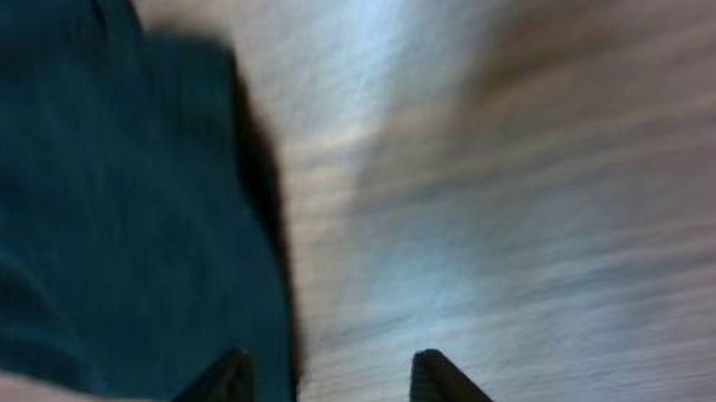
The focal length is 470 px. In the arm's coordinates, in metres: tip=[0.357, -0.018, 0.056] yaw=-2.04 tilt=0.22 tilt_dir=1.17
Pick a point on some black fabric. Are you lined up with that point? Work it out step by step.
Black fabric: pixel (79, 263)
Spot straight below the gripper: (375, 225)
Error right in the picture ≈ -0.112 m
Error up in the picture ≈ -0.027 m
Picture right, in the arm's axes = (cos(yaw), sin(yaw)) = (cos(-2.04), sin(-2.04)) = (-0.452, -0.892)
Picture up, in the arm's axes = (-sin(yaw), cos(yaw)) = (0.892, -0.452)
Move = error right × picture right + error up × picture up = -0.112 × (-0.452, -0.892) + (-0.027) × (0.892, -0.452) = (0.027, 0.112) m
Target = tip + move = (0.357, -0.018) + (0.027, 0.112) = (0.384, 0.094) m
Distance to move = √(0.027² + 0.112²) = 0.115 m
Lined up (within 0.02 m)? 0.115 ≥ 0.02, so no
